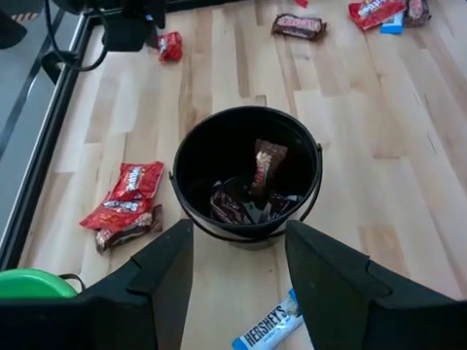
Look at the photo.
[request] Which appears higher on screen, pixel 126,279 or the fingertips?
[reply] In the shot, the fingertips appear higher than pixel 126,279.
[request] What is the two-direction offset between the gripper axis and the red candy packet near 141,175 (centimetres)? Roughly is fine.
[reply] It's 11 centimetres left and 9 centimetres down.
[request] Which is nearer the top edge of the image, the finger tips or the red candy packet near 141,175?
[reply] The red candy packet near 141,175 is closer to the top edge than the finger tips.
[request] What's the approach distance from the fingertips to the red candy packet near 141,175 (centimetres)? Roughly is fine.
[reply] 33 centimetres or so.
